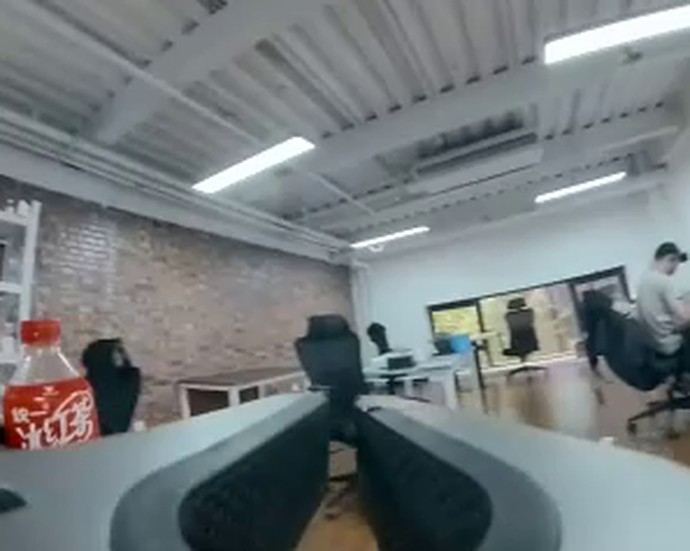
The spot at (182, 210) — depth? Approximately 140.2 in
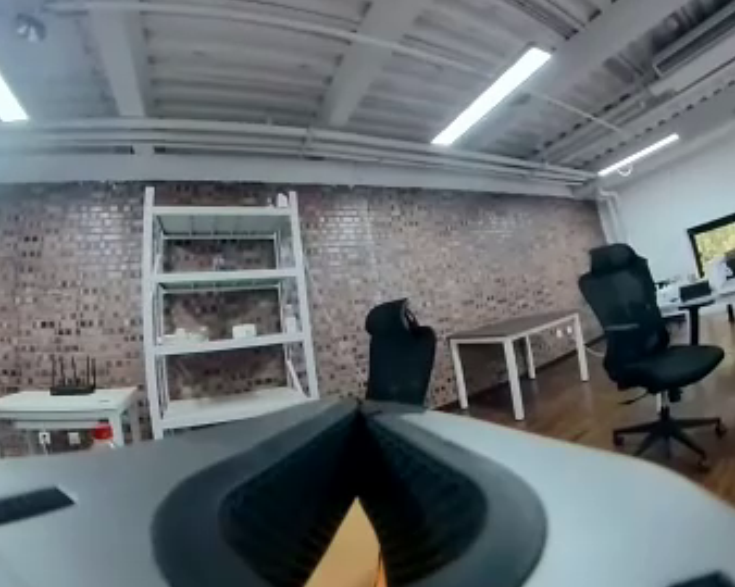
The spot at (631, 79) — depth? Approximately 97.2 in
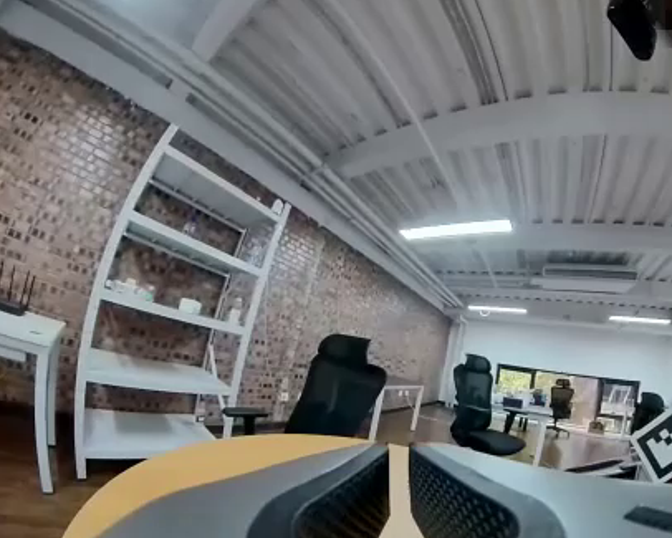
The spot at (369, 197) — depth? Approximately 128.0 in
